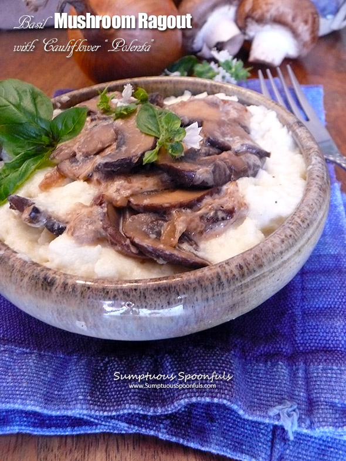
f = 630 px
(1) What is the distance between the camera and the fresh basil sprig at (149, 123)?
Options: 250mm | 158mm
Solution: 250mm
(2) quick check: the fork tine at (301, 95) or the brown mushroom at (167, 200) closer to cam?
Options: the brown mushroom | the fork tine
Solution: the brown mushroom
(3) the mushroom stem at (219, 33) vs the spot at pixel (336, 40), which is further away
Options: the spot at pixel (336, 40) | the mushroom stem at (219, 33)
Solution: the spot at pixel (336, 40)
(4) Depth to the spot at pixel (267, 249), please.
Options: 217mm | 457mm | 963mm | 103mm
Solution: 217mm
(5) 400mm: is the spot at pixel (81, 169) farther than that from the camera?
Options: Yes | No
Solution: No
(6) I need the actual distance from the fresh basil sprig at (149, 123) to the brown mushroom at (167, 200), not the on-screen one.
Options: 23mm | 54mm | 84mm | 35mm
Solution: 35mm
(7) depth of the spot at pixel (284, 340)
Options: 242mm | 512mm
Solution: 242mm
